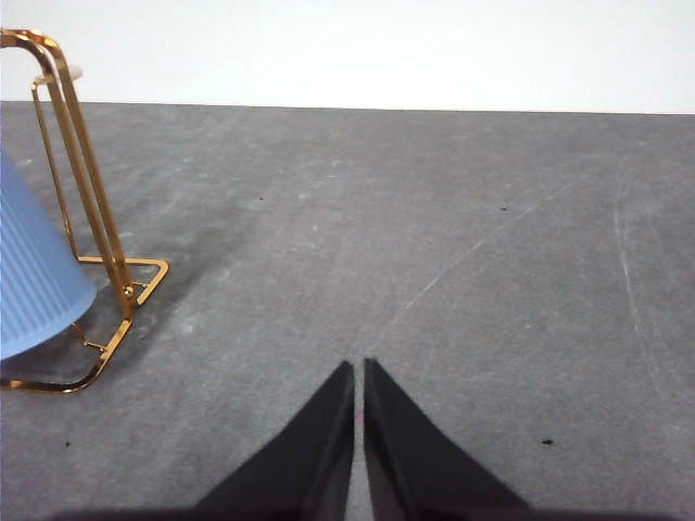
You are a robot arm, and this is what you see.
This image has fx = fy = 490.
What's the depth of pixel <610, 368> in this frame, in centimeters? 28.0
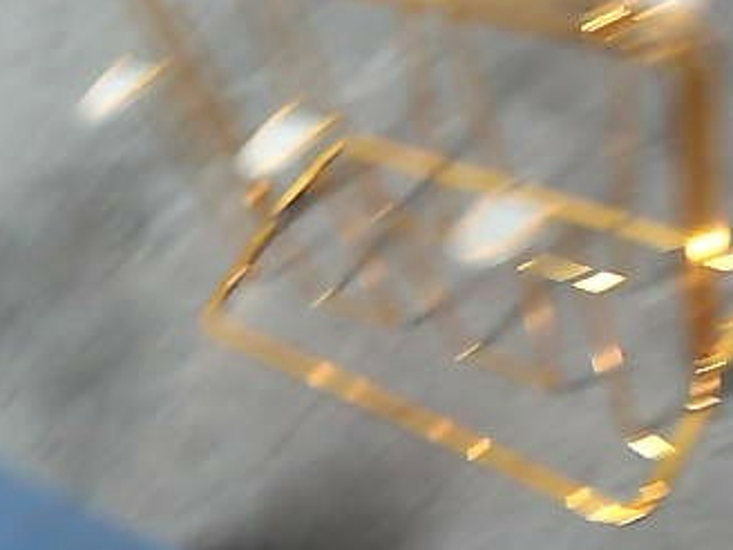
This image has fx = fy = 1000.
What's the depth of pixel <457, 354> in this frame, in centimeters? 43.0
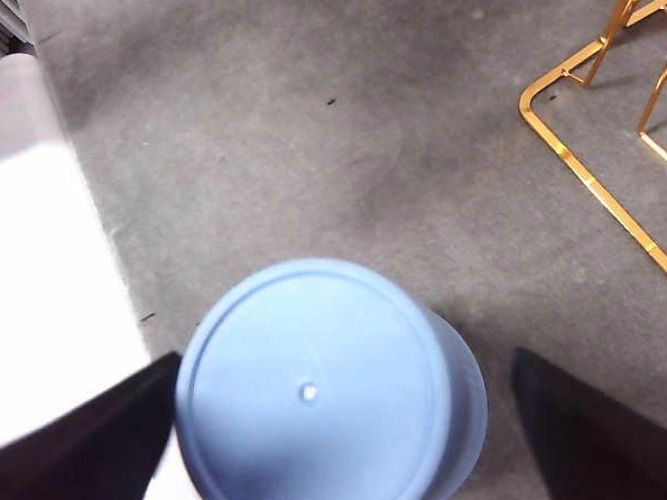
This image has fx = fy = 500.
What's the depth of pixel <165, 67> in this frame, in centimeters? 32.8
